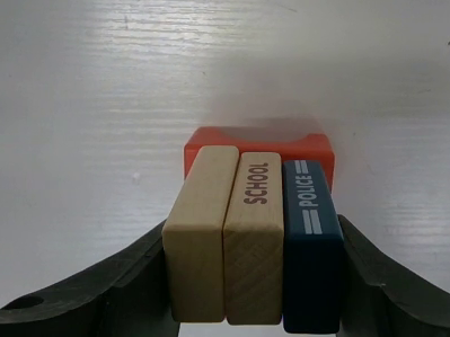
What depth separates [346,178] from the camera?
0.202 meters

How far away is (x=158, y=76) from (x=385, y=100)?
10.0 centimetres

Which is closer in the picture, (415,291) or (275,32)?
(415,291)

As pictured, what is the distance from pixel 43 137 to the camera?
212 mm

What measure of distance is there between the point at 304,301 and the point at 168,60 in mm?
123

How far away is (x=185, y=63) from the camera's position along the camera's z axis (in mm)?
193

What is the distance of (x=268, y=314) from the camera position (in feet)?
0.372

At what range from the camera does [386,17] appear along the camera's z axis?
0.177 metres

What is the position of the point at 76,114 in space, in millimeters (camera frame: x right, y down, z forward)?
(-66, -24, 206)

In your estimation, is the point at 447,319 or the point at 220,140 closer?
the point at 447,319

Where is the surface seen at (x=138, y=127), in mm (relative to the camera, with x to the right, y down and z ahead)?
(-39, -18, 205)

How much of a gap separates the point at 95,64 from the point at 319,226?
0.133 meters

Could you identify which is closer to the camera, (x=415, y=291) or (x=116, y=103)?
(x=415, y=291)

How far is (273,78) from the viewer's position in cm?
19.1

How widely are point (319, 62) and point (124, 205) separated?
4.46 inches

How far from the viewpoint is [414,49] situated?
0.180 meters

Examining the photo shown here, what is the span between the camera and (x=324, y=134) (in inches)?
7.69
